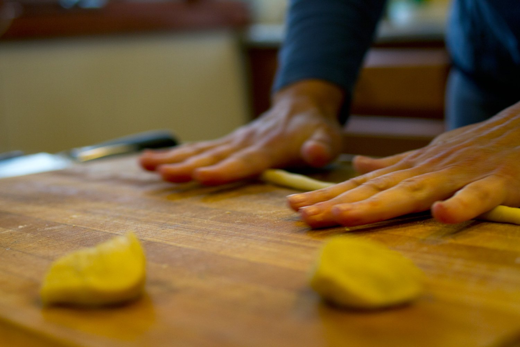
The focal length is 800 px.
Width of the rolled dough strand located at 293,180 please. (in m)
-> 0.011 m.
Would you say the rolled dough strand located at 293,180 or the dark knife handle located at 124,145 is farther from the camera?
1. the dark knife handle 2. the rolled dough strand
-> 1
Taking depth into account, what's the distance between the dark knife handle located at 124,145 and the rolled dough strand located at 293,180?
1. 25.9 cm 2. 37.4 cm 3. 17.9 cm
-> 1
